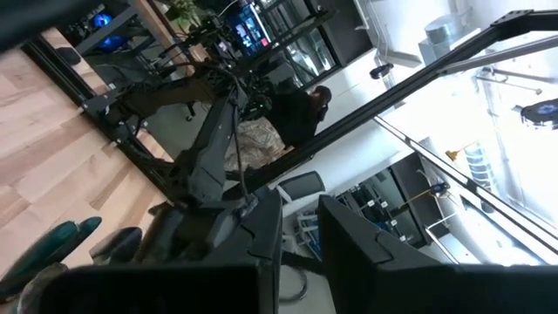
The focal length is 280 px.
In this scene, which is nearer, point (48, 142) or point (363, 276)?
point (363, 276)

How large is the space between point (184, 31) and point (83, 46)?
28.25 inches

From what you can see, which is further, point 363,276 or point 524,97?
point 524,97

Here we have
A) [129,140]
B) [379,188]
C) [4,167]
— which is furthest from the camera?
[379,188]

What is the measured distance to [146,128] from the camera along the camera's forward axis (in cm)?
92.4

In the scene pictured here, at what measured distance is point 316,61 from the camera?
525.5 centimetres

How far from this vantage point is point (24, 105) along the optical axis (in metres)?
0.553

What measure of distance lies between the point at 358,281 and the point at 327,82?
5.439 meters

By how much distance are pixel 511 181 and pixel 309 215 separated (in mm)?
2630

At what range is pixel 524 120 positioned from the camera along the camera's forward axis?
7.711ft

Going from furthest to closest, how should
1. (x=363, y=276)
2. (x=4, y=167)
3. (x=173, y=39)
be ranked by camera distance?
(x=173, y=39) → (x=4, y=167) → (x=363, y=276)

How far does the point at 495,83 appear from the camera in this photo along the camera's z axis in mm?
2864

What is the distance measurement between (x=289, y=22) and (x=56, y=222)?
491.4 cm

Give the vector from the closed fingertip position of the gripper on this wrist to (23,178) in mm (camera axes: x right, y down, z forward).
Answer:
(-443, 12, 359)

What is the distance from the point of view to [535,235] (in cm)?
217.7

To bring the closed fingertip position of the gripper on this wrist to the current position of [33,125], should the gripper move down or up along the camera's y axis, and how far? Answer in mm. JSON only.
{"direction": "up", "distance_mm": 87}

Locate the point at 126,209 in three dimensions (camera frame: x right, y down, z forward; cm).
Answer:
(-35.4, 11.5, 64.4)

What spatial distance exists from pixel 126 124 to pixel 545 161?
3.406m

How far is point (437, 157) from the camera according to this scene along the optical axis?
3.312m

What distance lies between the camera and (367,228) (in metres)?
0.074

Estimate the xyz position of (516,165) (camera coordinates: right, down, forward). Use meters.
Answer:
(2.518, 0.059, 2.980)

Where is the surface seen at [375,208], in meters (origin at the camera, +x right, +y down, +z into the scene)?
(1.738, 0.904, 5.188)

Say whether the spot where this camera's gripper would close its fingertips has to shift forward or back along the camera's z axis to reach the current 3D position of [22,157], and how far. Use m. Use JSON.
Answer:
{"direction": "forward", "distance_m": 0.378}

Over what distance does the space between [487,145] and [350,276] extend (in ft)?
12.980

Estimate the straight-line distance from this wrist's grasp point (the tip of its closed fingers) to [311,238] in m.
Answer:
4.622

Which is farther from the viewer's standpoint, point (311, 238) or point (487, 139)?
point (311, 238)

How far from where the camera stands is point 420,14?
339.9 centimetres
